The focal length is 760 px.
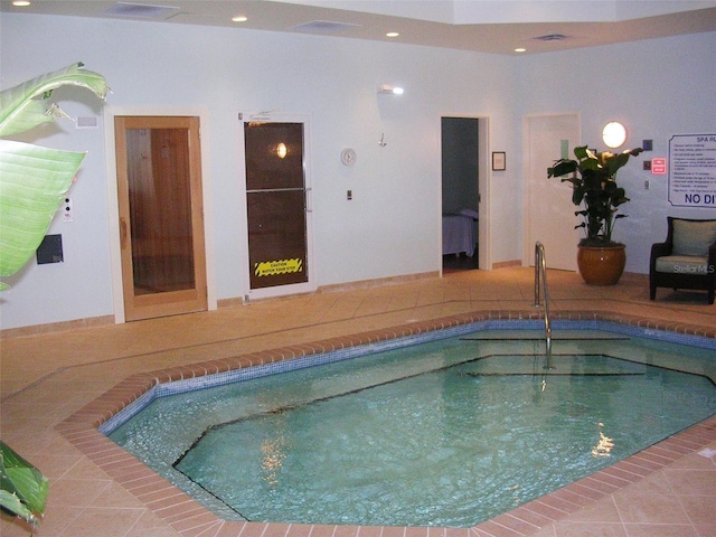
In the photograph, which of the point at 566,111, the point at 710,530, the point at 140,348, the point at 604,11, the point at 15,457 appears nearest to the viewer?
the point at 15,457

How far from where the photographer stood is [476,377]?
6.27 metres

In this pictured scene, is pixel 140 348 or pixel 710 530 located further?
pixel 140 348

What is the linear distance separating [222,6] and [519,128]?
17.2 feet

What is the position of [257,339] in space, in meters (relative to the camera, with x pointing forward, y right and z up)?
(6.80, -0.89, -0.63)

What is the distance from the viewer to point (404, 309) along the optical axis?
8000 millimetres

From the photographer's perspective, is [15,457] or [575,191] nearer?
[15,457]

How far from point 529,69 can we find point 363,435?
6.94 meters

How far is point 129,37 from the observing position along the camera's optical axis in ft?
23.7

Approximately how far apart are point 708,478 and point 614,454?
0.88 meters

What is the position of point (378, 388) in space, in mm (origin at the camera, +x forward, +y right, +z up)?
(5992, 163, -946)

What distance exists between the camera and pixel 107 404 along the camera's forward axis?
506cm

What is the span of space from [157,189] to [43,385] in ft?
8.78

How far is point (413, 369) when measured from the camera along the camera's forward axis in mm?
6488

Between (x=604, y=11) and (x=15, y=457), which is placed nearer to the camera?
(x=15, y=457)

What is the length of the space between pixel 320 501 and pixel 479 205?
707 cm

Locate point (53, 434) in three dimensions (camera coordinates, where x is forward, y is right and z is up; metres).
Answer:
(4.56, -1.82, -0.99)

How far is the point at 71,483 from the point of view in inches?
151

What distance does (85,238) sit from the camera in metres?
7.22

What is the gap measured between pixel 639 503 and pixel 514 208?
756cm

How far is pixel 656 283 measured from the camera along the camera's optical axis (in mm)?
8062

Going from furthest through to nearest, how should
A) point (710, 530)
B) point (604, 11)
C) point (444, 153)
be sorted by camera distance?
1. point (444, 153)
2. point (604, 11)
3. point (710, 530)

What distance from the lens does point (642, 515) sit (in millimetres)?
3354
